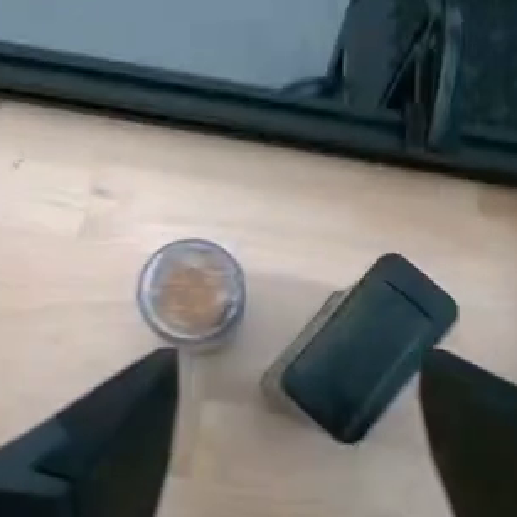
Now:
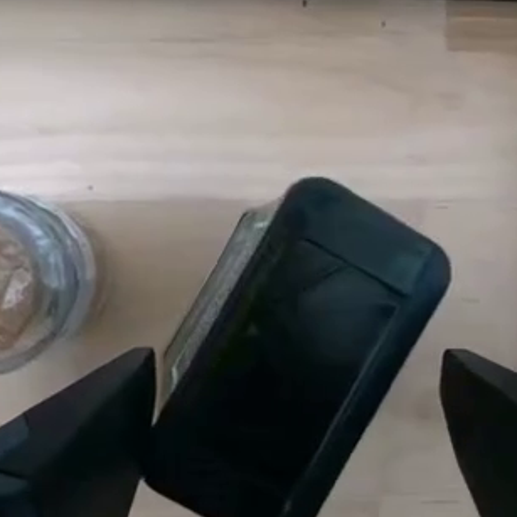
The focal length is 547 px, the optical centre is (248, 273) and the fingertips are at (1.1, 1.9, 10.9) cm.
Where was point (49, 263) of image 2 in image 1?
[234, 286]
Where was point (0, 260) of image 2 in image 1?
[215, 277]
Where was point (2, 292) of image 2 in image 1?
[214, 294]
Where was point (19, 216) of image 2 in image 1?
[226, 258]
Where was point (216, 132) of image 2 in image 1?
[323, 240]
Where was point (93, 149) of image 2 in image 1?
[247, 239]
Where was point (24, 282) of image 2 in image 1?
[225, 291]
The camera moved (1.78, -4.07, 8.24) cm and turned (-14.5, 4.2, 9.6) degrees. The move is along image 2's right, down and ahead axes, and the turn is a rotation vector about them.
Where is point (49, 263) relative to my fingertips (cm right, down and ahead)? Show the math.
Match in image 1: (234, 286)
Lens distortion: small
With the camera's turn undone = (234, 286) rotated by (14.5, -4.2, -9.6) degrees = (183, 151)
Parallax in x = 183 - 49 = 134 px
Pixels from centre = 183 - 248 = -65 px
Depth = (focal length * move right - pixels from centre * move ahead) / parallax = (547 * 1.78 - (-65) * 8.24) / 134 = (973.66 - (-535.6)) / 134 = 1509.26 / 134 = 11.3 cm
Right of the camera = (x - centre x) * depth / focal length = (49 - 248) * 11.3 / 547 = -4.1 cm
Down from the camera = (y - centre y) * depth / focal length = (263 - 273) * 11.3 / 547 = -0.2 cm
From the fingertips = (right, down, depth) - fingertips = (-4.1, -0.2, 11.3) - (1.1, 1.9, 10.9) = (-5.2, -2.1, 0.4) cm
Is that point where the fingertips would close? no
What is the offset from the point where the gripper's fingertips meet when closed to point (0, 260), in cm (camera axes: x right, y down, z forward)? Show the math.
Match in image 1: (215, 277)
Lens distortion: small
With the camera's turn undone = (215, 277) rotated by (14.5, -4.2, -9.6) degrees = (162, 145)
Parallax in x = 162 - 0 = 162 px
Pixels from centre = 162 - 248 = -86 px
Depth = (focal length * move right - pixels from centre * move ahead) / parallax = (547 * 1.78 - (-86) * 8.24) / 162 = (973.66 - (-708.64)) / 162 = 1682.3 / 162 = 10.4 cm
Right of the camera = (x - centre x) * depth / focal length = (0 - 248) * 10.4 / 547 = -4.7 cm
Down from the camera = (y - centre y) * depth / focal length = (260 - 273) * 10.4 / 547 = -0.2 cm
From the fingertips = (right, down, depth) - fingertips = (-4.7, -0.2, 10.4) - (1.1, 1.9, 10.9) = (-5.8, -2.1, -0.5) cm
Is that point where the fingertips would close? no
